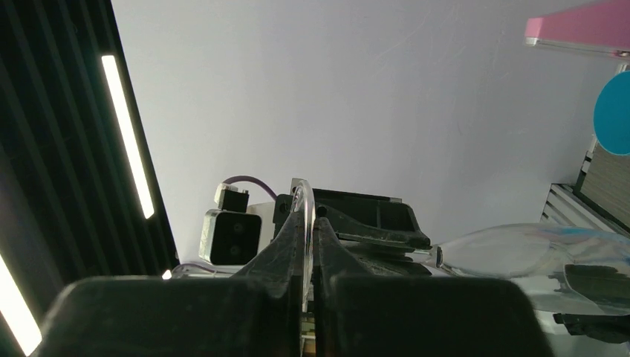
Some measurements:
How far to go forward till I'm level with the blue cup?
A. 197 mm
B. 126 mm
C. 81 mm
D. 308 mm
A. 197 mm

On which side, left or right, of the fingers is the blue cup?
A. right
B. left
A. right

